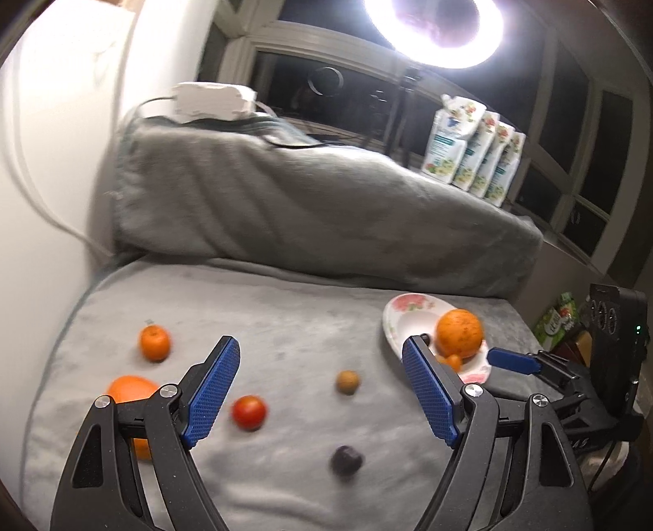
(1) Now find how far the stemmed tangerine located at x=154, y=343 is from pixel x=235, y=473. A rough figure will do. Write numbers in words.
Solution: Fifteen centimetres
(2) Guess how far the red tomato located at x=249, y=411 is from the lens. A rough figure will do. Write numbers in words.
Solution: Eighteen centimetres
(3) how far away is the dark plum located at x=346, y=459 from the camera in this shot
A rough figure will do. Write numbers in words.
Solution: Seventeen centimetres
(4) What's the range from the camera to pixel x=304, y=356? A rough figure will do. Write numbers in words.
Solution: Twenty-eight centimetres
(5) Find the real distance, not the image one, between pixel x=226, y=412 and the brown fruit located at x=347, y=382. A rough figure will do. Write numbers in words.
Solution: Twelve centimetres
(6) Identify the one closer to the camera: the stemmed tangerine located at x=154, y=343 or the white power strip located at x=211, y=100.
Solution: The stemmed tangerine
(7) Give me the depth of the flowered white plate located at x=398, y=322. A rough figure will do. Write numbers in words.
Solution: Thirty-four centimetres
